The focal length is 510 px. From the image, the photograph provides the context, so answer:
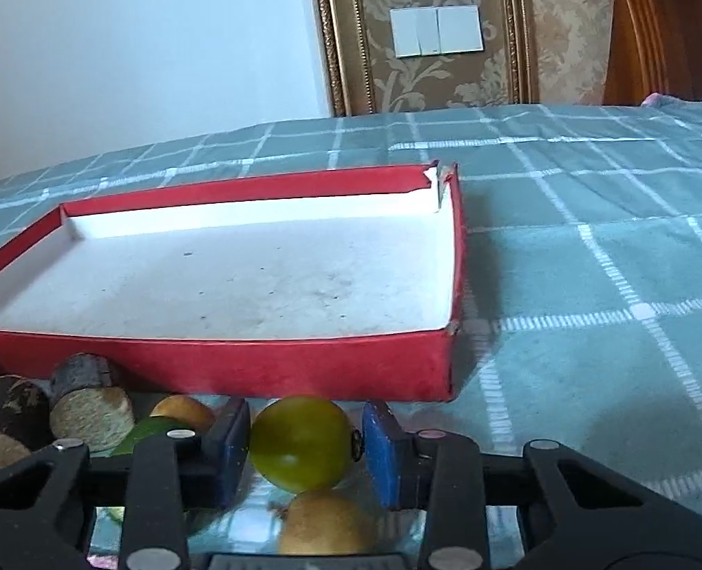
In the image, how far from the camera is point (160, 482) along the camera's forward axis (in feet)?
0.241

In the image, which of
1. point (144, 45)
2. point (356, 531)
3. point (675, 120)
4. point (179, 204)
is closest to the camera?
point (356, 531)

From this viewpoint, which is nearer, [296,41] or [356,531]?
[356,531]

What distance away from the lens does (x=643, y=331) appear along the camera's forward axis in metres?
0.218

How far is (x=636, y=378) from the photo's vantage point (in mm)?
192

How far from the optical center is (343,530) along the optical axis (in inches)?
5.01

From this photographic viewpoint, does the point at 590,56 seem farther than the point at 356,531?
Yes

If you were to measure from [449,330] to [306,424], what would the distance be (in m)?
0.068

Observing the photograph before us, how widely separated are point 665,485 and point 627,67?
102.7cm

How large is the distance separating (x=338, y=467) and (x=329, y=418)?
0.014 m

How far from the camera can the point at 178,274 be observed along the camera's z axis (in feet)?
1.028

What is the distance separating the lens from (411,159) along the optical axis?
1.528 ft

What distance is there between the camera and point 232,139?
0.617 meters

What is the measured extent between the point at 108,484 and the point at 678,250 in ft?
1.056

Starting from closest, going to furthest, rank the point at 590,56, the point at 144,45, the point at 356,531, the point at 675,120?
the point at 356,531
the point at 675,120
the point at 144,45
the point at 590,56

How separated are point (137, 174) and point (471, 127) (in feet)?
1.258

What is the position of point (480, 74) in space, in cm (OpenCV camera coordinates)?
(24.7, -39.3, 88.8)

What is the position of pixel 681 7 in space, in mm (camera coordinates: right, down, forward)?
(758, -615, 852)

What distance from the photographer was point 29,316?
28.7 centimetres

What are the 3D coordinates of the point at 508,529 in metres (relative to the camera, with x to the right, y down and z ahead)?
(0.047, 0.071, 0.133)

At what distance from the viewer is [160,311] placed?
276 mm

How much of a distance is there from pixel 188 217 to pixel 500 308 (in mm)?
239
